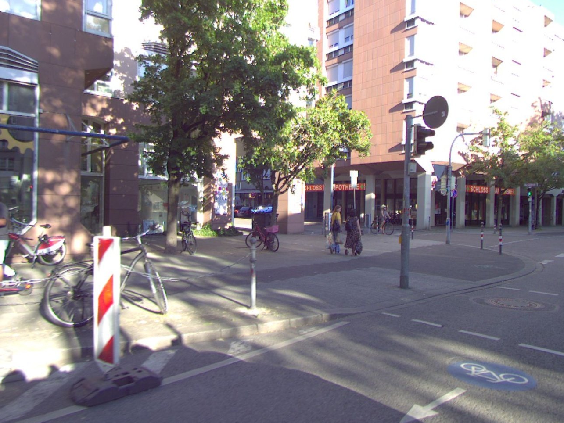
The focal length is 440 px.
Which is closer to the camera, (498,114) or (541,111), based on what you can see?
(498,114)

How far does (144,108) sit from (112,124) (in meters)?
6.65

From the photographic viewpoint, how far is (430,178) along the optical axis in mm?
33369

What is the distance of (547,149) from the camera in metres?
38.5

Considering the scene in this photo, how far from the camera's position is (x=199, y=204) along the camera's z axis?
2202cm

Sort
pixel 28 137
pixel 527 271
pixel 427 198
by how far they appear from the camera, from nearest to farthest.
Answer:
pixel 28 137 < pixel 527 271 < pixel 427 198

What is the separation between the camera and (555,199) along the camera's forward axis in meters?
48.7

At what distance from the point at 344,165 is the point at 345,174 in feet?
24.0

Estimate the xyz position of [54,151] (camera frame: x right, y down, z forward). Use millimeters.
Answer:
(-5829, -1472, 10772)

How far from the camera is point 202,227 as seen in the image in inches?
859

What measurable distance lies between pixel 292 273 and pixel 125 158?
1153cm

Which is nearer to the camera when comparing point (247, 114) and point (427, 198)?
point (247, 114)

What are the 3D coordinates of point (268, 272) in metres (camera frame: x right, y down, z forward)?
(-0.33, 1.38, 10.29)

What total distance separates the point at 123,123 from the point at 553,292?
53.4 ft

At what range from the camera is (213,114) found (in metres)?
11.4

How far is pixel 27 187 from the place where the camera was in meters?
10.5

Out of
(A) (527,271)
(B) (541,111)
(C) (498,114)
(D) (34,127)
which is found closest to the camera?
(D) (34,127)

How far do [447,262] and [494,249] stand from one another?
528 centimetres

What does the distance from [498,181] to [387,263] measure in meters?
26.3

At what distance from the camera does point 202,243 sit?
1700 centimetres

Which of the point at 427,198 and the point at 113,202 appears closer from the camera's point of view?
the point at 113,202

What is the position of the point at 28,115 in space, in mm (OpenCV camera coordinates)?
(-6301, -2295, 10412)

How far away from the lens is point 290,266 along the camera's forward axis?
11.4 m
